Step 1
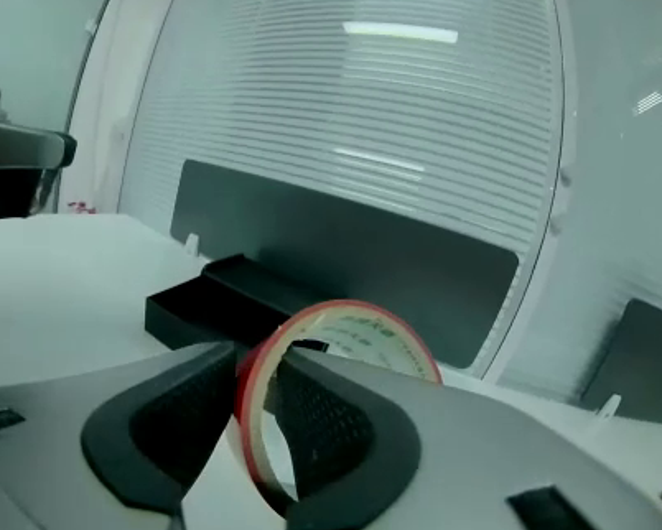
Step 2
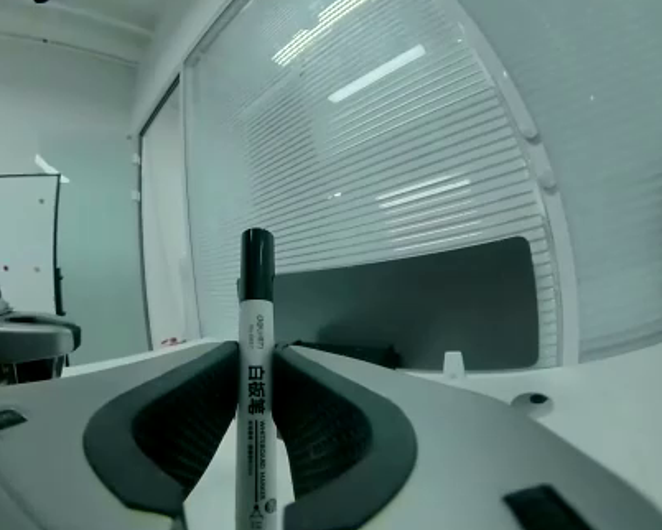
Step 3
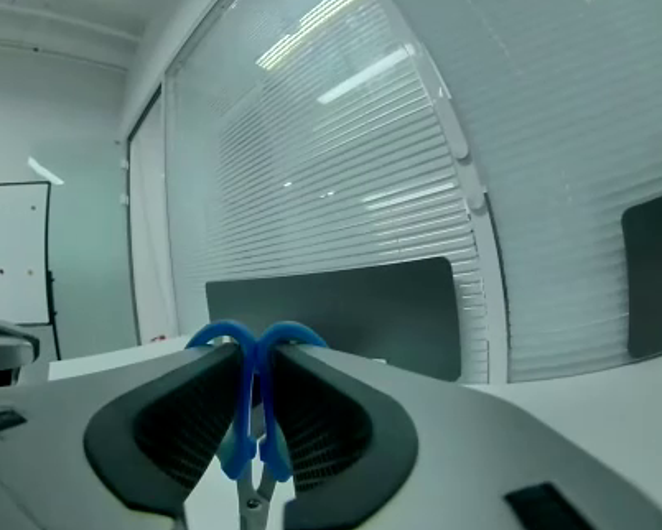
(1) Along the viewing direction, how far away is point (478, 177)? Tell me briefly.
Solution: Somewhere near 42.4 centimetres.
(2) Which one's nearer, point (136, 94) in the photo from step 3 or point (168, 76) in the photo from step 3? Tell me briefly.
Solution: The closer one is point (168, 76) in the photo from step 3.
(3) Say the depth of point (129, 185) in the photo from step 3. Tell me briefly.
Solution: Its depth is about 155.6 centimetres.
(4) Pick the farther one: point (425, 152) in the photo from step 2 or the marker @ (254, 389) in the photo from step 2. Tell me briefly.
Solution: I think point (425, 152) in the photo from step 2.
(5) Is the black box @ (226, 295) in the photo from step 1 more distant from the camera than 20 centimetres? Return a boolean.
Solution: true
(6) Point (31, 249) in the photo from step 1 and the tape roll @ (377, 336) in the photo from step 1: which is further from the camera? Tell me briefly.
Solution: It's point (31, 249) in the photo from step 1.
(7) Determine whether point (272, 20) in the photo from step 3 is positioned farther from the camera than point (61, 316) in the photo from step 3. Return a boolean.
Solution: false
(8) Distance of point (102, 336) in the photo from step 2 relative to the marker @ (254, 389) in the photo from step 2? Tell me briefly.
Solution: About 198.9 centimetres, straight-line.
